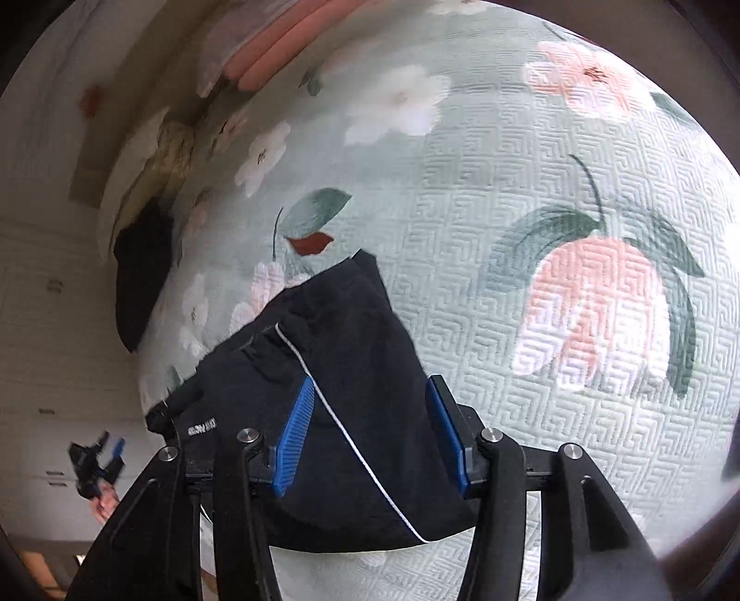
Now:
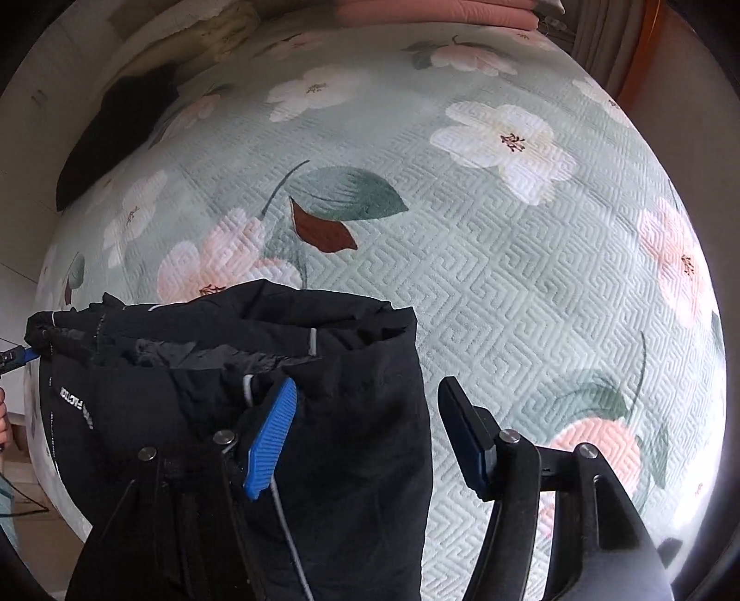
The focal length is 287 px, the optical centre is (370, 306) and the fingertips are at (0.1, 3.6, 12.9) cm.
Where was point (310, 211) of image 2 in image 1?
[299, 237]
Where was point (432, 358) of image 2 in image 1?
[406, 273]
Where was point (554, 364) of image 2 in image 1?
[497, 225]
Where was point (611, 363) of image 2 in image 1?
[554, 195]
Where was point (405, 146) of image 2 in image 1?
[332, 157]
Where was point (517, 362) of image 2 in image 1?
[465, 241]
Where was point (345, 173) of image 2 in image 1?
[307, 200]
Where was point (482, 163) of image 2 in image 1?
[382, 132]
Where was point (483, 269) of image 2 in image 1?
[413, 199]
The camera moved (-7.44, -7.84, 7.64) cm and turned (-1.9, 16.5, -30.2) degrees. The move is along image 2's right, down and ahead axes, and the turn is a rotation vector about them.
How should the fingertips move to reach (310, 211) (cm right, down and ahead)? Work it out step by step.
Same point in image 1: (299, 237)
Lens distortion: small
Without the rotation = (299, 237) rotated by (1.9, -16.5, 30.2) degrees = (260, 168)
Disparity in x = 260 - 310 = -50 px
Pixels from centre = 260 - 370 = -110 px
Depth = (focal length * move right - pixels from centre * move ahead) / disparity = (287 * (-7.44) - (-110) * 7.64) / (-50) = (-2135.28 - (-840.4)) / (-50) = -1294.88 / (-50) = 25.9 cm
Right of the camera ≈ -5.7 cm
Down from the camera ≈ -9.1 cm
Offset = (right, down, depth) - fingertips = (-5.7, -9.1, 25.9) - (0.1, 3.6, 12.9) = (-5.8, -12.7, 13.0) cm
Between the fingers? no
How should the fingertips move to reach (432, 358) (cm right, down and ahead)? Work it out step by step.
Same point in image 1: (406, 273)
Lens distortion: small
Without the rotation = (406, 273) rotated by (1.9, -16.5, 30.2) degrees = (341, 265)
Disparity in y = 265 - 358 = -93 px
Pixels from centre = 265 - 306 = -41 px
Depth = (focal length * move down - pixels from centre * move ahead) / disparity = (287 * (-7.84) - (-41) * 7.64) / (-93) = (-2250.08 - (-313.24)) / (-93) = -1936.84 / (-93) = 20.8 cm
Right of the camera ≈ 4.7 cm
Down from the camera ≈ 3.9 cm
Offset = (right, down, depth) - fingertips = (4.7, 3.9, 20.8) - (0.1, 3.6, 12.9) = (4.6, 0.3, 7.9) cm
Between the fingers? no
